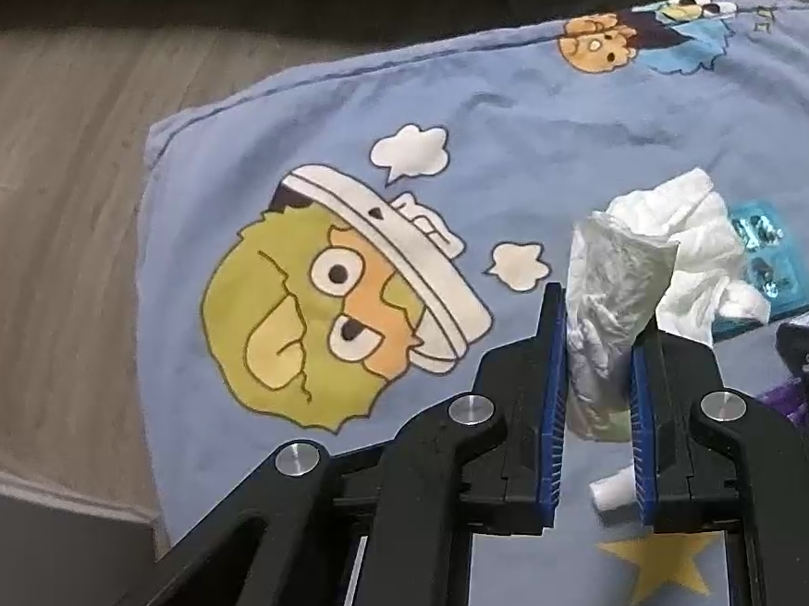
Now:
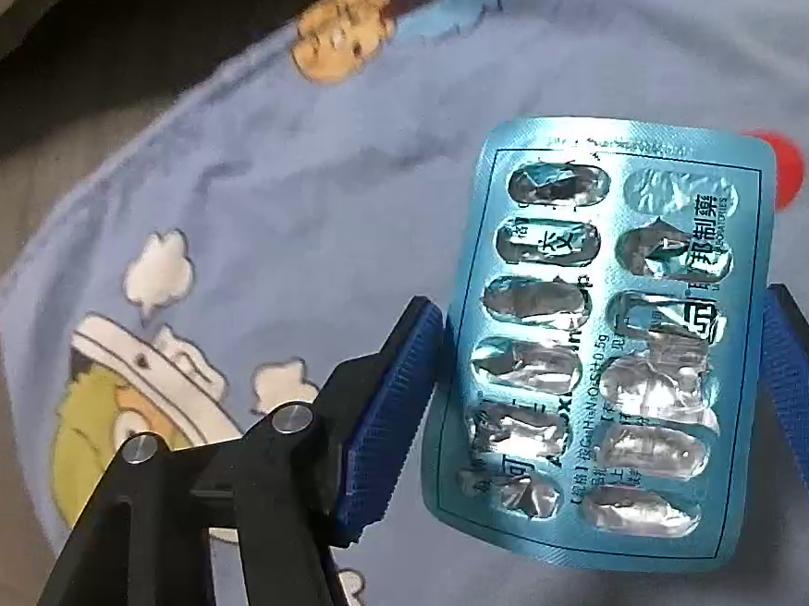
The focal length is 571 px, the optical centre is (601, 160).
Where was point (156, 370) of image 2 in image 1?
[390, 223]
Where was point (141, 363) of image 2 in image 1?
[374, 214]
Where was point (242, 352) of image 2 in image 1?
[486, 227]
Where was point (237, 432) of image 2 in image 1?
[465, 284]
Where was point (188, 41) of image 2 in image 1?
[340, 3]
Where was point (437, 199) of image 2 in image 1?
[661, 169]
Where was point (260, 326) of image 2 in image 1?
[508, 213]
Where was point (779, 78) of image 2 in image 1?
out of view
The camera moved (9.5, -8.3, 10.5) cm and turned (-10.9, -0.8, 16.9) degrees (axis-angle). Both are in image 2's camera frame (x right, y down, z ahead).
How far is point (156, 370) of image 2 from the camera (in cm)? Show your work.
Match in image 1: (390, 223)
Lens distortion: too large to triangulate
Depth ≈ 18.0 cm
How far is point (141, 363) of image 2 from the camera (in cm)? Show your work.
Match in image 1: (374, 214)
Lens distortion: too large to triangulate
Depth ≈ 18.0 cm
